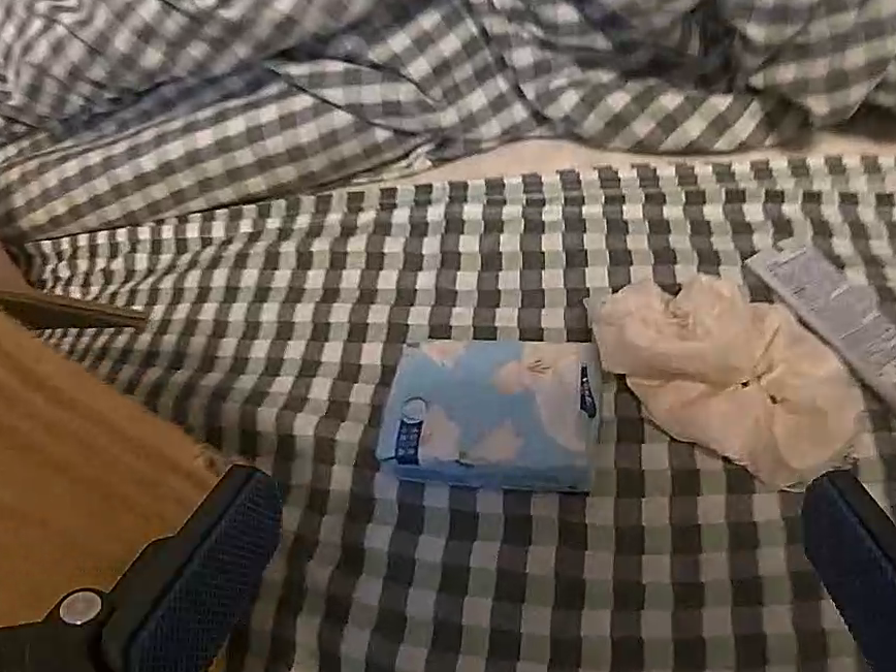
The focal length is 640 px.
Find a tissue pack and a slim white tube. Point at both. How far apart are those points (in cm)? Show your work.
Tissue pack: at (497, 427), depth ≈ 20.6 cm
Slim white tube: at (857, 344), depth ≈ 22.1 cm
Difference across the image ≈ 13.7 cm
Depth difference = 22.1 - 20.6 = 1.5 cm
Total distance = sqrt(difference across the image^2 + depth difference^2) = sqrt(13.7^2 + 1.5^2) = 13.8 cm
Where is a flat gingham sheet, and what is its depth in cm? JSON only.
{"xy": [667, 668], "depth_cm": 16.4}
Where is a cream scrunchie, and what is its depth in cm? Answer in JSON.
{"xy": [728, 391], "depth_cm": 19.9}
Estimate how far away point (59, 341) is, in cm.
29.8
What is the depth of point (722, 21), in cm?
27.0
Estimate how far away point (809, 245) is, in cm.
26.3
